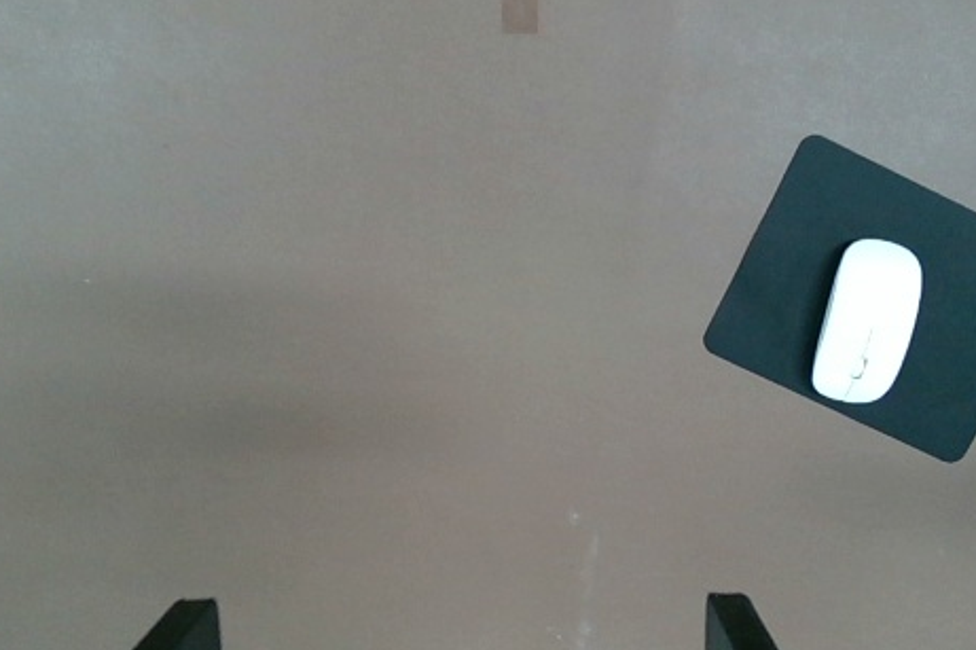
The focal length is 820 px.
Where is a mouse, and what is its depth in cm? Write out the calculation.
Location: (877, 286)
Endpoints: (849, 404), (889, 241)
Size in the image = sqrt((889 - 849)**2 + (404 - 241)**2) = 168 px
Physical size ~ 11.2 cm
Depth = focal length * physical size / size in the image = 820 * 11.2 / 168 = 54.7 cm
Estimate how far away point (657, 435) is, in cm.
57.6
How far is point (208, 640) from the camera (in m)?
0.144
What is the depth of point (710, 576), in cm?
59.2
